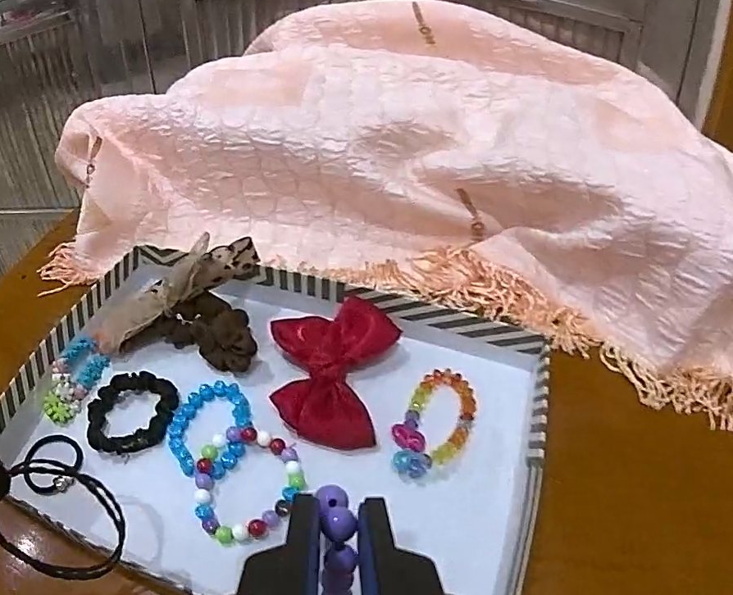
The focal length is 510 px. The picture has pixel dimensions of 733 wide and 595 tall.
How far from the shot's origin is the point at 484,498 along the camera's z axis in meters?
0.268

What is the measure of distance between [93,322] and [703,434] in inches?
18.61

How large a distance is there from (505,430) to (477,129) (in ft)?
0.913

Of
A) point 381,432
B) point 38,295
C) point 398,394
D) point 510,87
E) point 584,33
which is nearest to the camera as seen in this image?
point 381,432

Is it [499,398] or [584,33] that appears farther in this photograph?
[584,33]

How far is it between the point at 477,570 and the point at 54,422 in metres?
0.289

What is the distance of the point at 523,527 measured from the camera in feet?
0.756

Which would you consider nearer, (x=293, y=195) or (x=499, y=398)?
(x=499, y=398)

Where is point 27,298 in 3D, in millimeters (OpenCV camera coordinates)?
(-316, -11, 396)

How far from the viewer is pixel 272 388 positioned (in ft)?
1.059

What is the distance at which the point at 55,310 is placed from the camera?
15.12 inches

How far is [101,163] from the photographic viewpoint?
1.338 feet

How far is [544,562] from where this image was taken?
0.783ft

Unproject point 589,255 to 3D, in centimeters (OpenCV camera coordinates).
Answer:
(17.4, -3.8, 36.5)

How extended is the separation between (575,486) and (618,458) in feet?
0.139

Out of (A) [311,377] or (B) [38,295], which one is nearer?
(A) [311,377]

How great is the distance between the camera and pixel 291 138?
0.401 m

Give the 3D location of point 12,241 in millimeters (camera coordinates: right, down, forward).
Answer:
(-891, -182, 1050)

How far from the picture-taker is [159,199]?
0.452 m

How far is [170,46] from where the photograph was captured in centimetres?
67.8

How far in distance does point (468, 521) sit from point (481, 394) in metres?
0.094

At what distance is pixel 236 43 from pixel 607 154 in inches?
21.78

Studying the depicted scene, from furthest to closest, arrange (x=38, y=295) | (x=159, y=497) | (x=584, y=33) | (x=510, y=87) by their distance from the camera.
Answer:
(x=584, y=33) > (x=510, y=87) > (x=38, y=295) > (x=159, y=497)
